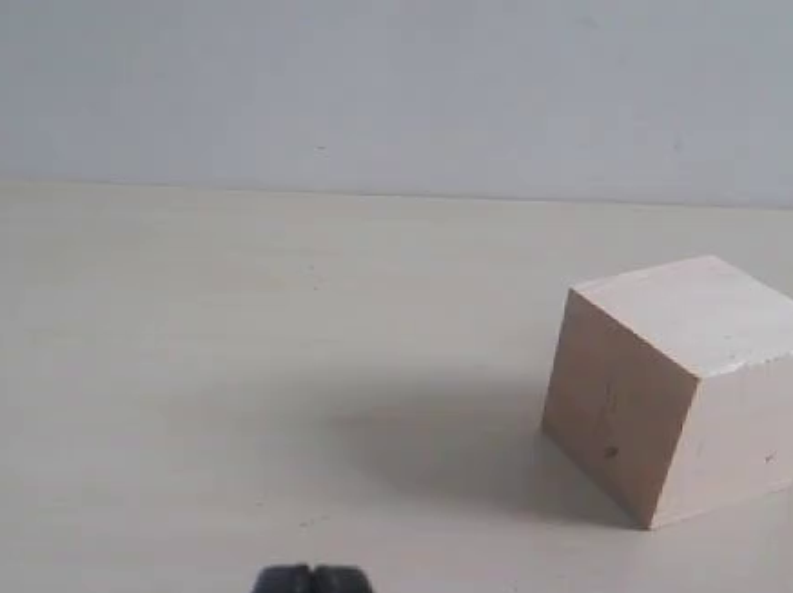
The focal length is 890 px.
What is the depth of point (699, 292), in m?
0.388
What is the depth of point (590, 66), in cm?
61.3
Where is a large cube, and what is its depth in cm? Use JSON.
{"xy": [688, 381], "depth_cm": 34.0}
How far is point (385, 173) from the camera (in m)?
0.662
